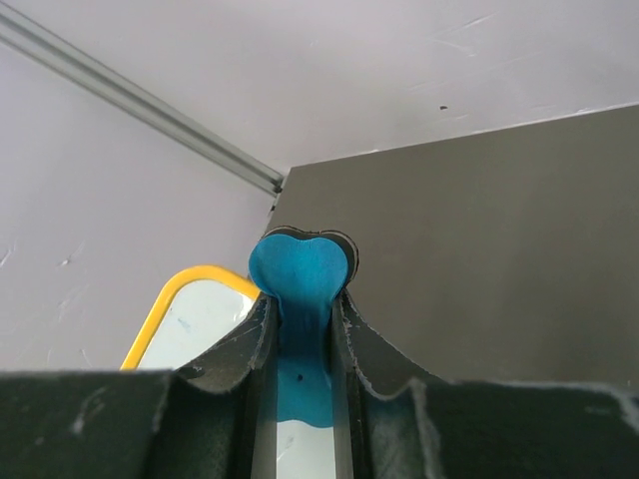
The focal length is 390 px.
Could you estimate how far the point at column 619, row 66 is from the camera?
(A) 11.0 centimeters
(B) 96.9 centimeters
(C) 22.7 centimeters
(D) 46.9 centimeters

C

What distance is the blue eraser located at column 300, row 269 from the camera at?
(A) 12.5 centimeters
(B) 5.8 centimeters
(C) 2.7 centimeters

A

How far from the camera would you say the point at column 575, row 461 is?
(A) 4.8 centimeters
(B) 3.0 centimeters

B

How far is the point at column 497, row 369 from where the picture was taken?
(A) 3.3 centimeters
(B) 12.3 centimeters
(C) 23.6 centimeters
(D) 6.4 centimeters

C

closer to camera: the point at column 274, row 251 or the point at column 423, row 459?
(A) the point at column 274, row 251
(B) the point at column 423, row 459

B

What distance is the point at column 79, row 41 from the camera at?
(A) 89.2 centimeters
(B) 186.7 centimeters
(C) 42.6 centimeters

C

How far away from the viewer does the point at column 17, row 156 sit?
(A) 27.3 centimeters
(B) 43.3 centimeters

B

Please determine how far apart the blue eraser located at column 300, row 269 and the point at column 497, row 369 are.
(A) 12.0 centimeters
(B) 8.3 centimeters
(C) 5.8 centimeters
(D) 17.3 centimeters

D

